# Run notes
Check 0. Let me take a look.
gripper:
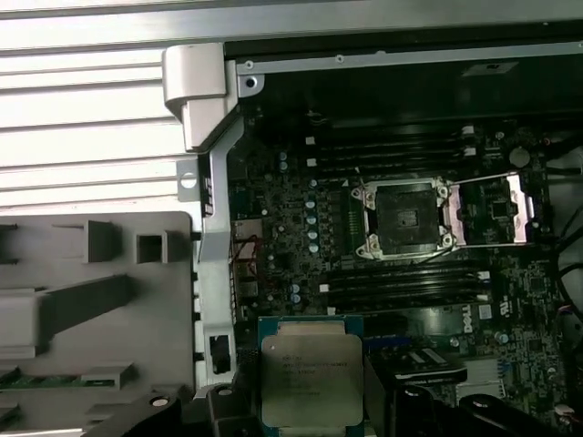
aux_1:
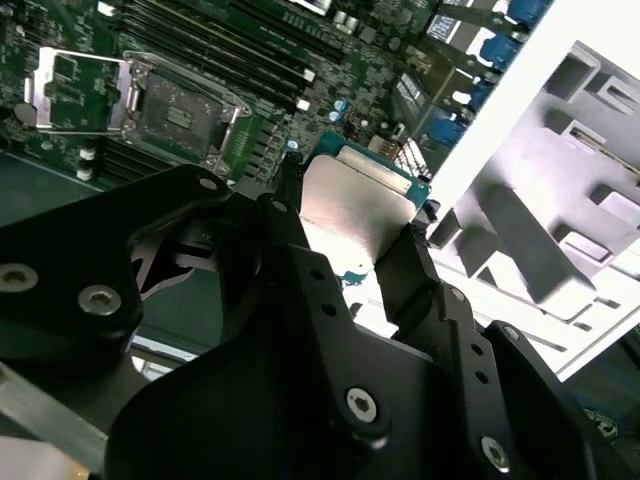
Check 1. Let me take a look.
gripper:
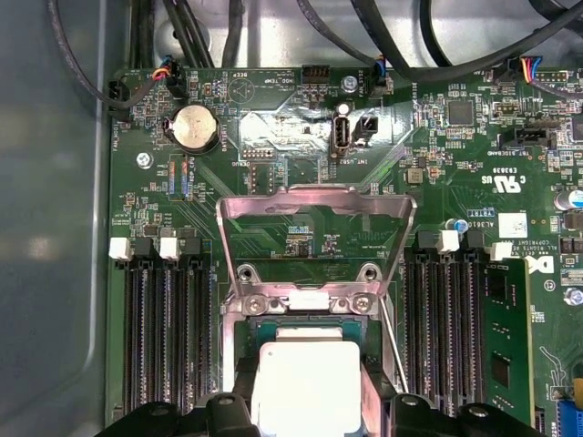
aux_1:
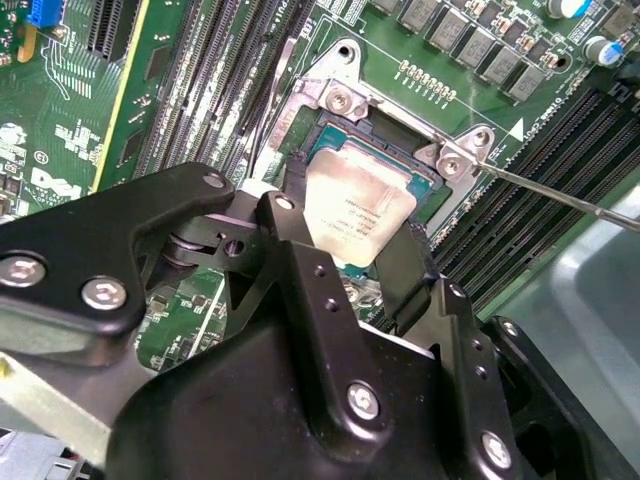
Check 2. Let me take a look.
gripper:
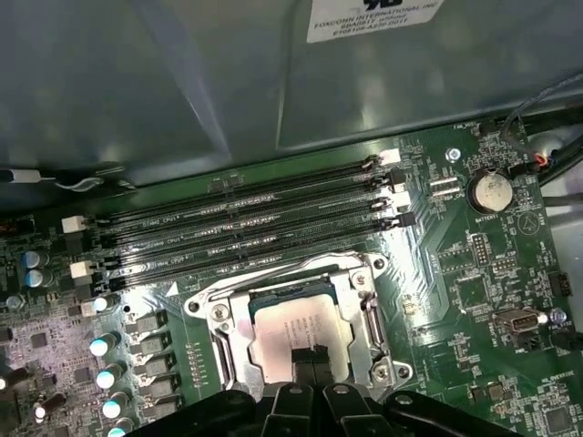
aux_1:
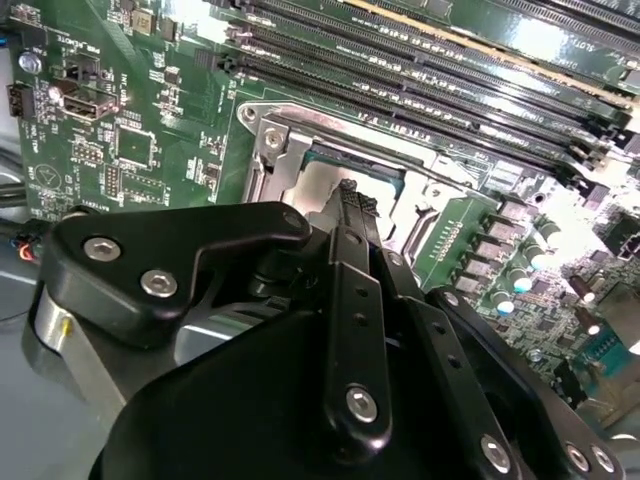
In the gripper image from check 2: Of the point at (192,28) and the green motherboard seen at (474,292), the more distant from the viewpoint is the green motherboard seen at (474,292).
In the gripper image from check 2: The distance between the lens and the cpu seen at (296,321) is 6.7 in.
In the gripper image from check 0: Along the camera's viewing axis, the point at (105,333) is 13.8 in out.
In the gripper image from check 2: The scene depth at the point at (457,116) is 7.2 in.
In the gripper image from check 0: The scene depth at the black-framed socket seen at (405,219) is 13.5 in.
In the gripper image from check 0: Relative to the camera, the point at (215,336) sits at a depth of 7.5 in.
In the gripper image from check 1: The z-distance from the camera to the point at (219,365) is 6.3 in.
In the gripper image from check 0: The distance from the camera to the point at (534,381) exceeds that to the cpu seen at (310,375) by 7.5 in.
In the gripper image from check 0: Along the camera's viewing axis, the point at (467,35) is 7.8 in out.
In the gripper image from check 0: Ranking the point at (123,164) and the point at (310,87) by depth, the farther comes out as the point at (123,164).
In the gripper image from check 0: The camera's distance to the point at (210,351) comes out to 7.5 in.
